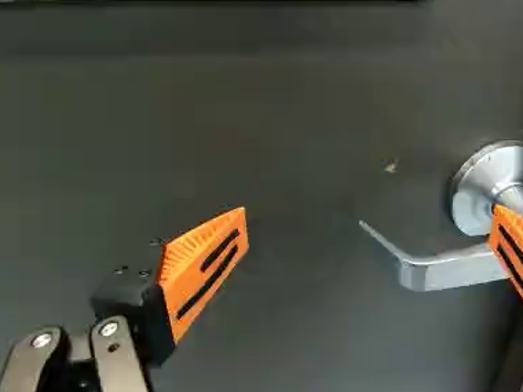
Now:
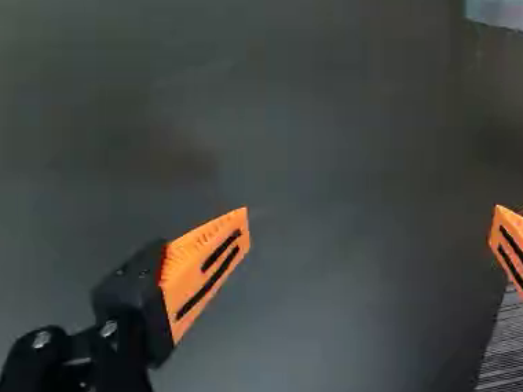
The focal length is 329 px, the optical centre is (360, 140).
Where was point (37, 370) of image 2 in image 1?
on the gripper
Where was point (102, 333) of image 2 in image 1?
on the gripper
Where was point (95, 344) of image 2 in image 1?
on the gripper
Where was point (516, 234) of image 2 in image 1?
on the gripper
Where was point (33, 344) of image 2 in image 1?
on the gripper
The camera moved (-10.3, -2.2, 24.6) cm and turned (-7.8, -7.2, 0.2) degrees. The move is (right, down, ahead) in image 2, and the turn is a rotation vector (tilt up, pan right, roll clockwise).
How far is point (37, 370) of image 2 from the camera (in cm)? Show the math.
Match in image 1: it moves with the camera, so can't triangulate
Depth by eye ≈ 8.9 cm
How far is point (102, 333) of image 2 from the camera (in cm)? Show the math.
Match in image 1: it moves with the camera, so can't triangulate
Depth by eye ≈ 9.7 cm
